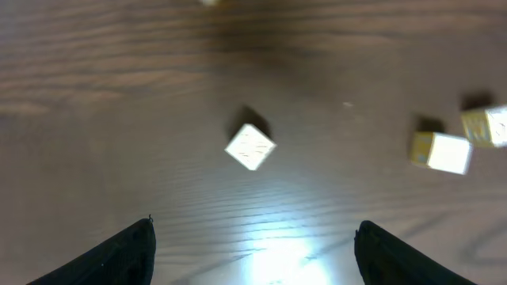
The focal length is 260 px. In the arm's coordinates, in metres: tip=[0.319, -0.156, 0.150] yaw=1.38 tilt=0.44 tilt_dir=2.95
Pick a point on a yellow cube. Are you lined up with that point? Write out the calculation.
Yellow cube: pixel (485, 121)
Where the gripper would land: (253, 174)
Gap right in the picture ≈ 0.200 m
Gap up in the picture ≈ 0.052 m
Picture right, in the arm's axes = (cos(yaw), sin(yaw)) = (cos(1.38), sin(1.38)) = (0.190, 0.982)
Picture up, in the arm's axes = (-sin(yaw), cos(yaw)) = (-0.982, 0.190)
Move = gap right × picture right + gap up × picture up = 0.200 × (0.190, 0.982) + 0.052 × (-0.982, 0.190) = (-0.013, 0.206) m
Target = tip + move = (0.319, -0.156) + (-0.013, 0.206) = (0.306, 0.050) m
Distance to move = √((-0.013)² + 0.206²) = 0.206 m
Lined up (within 0.02 m)? 0.206 ≥ 0.02, so no
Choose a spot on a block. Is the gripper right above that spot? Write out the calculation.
Block: pixel (250, 146)
Where the gripper would land: (253, 174)
Gap right in the picture ≈ -0.003 m
Gap up in the picture ≈ 0.027 m
Picture right, in the arm's axes = (cos(yaw), sin(yaw)) = (cos(1.38), sin(1.38)) = (0.190, 0.982)
Picture up, in the arm's axes = (-sin(yaw), cos(yaw)) = (-0.982, 0.190)
Move = gap right × picture right + gap up × picture up = -0.003 × (0.190, 0.982) + 0.027 × (-0.982, 0.190) = (-0.027, 0.002) m
Target = tip + move = (0.319, -0.156) + (-0.027, 0.002) = (0.292, -0.154) m
Distance to move = √((-0.027)² + 0.002²) = 0.027 m
Lined up (within 0.02 m)? 0.027 ≥ 0.02, so no
